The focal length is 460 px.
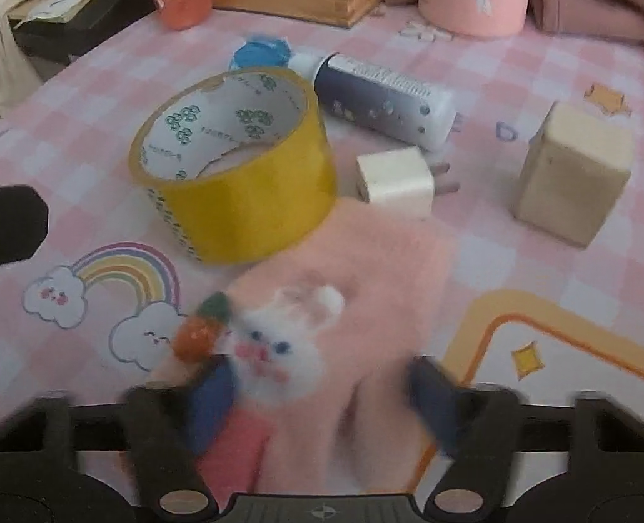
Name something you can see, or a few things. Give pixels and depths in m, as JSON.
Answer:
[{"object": "blue scrap", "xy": [261, 52], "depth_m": 0.230}, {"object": "white charger plug", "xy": [394, 183], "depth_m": 0.186}, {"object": "pale wooden block", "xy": [573, 170], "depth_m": 0.165}, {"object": "pink fluffy glove", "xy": [354, 264], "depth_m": 0.173}, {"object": "checked desk mat", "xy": [460, 45], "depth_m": 0.295}, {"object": "dark-and-white tube", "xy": [385, 102], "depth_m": 0.217}]

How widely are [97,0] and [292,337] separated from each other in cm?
41.9

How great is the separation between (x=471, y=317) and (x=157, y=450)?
13.9cm

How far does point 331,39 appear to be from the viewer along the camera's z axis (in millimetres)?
305

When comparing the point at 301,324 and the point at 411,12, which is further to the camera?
the point at 411,12

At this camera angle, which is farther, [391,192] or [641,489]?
[391,192]

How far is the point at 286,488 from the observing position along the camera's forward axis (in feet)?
0.43

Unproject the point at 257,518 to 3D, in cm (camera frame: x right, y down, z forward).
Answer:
(-0.8, 3.2, 5.2)

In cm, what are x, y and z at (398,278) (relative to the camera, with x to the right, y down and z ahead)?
(2.8, 0.6, 16.8)

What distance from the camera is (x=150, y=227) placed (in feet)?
0.70

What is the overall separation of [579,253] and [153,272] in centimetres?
19.3

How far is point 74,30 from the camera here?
0.36 meters

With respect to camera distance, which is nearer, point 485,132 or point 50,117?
point 485,132

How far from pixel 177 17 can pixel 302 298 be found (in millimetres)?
277

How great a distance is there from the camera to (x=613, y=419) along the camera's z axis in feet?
0.23

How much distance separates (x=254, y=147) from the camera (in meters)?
0.24

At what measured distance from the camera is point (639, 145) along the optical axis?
0.23 m

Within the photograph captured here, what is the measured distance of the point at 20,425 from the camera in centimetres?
6.8
